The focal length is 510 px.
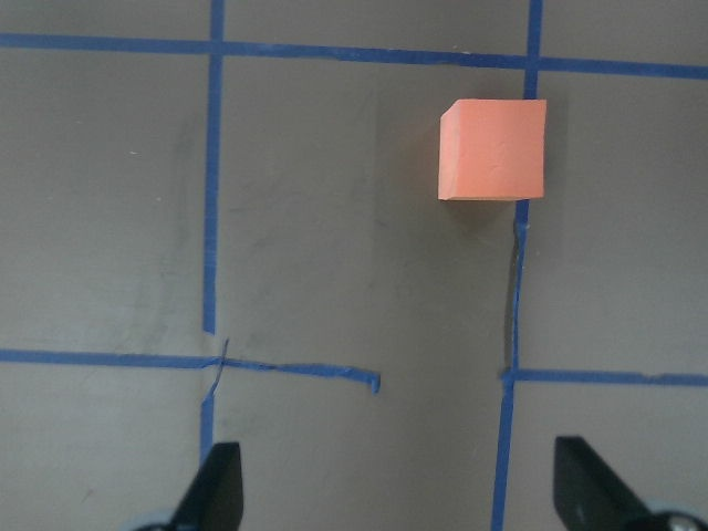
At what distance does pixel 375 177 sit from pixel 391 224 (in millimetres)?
37

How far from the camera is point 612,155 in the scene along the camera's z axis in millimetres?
393

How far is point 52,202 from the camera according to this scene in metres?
0.39

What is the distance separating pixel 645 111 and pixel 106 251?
1.395 ft

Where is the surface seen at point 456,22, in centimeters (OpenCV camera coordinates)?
(7.5, -18.2, 38.1)

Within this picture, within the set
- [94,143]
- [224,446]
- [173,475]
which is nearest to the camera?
[224,446]

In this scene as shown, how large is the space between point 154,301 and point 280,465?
16.4 cm

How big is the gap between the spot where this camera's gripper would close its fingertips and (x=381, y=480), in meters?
0.28

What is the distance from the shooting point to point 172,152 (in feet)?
1.27

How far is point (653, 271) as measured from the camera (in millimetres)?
403

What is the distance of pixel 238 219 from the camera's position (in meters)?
0.39

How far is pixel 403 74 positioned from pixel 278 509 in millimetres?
357

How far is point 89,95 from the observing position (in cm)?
38.1

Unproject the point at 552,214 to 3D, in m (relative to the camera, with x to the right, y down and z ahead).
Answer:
(0.152, -0.041, 0.397)

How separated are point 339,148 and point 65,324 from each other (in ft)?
0.83

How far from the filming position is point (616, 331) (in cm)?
40.7

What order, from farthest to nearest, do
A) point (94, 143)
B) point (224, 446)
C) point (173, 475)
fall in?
point (173, 475) > point (94, 143) > point (224, 446)

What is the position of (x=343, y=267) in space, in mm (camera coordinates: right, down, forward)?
(-9, 0, 398)

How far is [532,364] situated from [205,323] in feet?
0.85

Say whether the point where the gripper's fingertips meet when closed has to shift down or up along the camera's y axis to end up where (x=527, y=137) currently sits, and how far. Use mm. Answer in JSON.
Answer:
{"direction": "up", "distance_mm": 142}

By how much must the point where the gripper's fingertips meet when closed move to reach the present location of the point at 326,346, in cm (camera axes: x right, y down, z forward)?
(-3.5, 0.5, 24.4)

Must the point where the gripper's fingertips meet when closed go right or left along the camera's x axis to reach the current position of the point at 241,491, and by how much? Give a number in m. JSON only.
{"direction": "left", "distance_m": 0.045}

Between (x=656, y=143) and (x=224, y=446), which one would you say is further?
(x=656, y=143)

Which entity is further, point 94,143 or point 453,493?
point 453,493

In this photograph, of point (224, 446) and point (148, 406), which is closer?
point (224, 446)

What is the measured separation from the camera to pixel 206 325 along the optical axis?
1.315ft

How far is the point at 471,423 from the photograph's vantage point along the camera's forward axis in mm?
413
